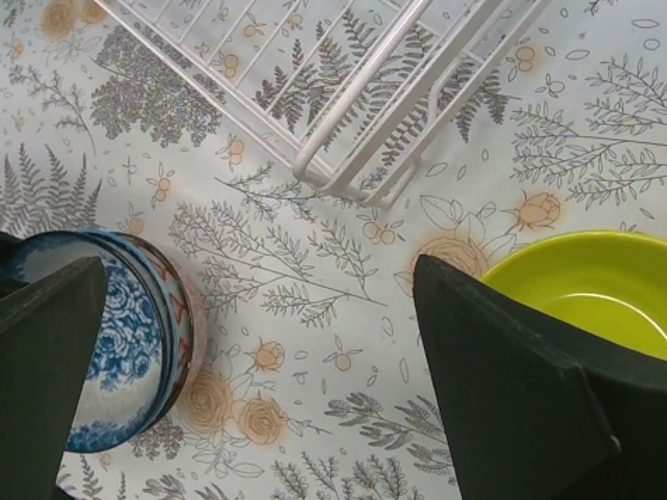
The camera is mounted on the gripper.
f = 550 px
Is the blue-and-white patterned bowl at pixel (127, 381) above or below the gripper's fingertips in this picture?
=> below
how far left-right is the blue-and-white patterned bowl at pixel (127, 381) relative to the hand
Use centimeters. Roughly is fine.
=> left by 8 cm
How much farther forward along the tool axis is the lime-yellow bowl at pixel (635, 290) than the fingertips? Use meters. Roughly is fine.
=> 0.03 m
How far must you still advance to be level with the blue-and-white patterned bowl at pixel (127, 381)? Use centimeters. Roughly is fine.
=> 4 cm
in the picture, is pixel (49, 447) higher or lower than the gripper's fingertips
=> lower
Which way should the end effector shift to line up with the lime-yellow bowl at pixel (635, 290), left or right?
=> right
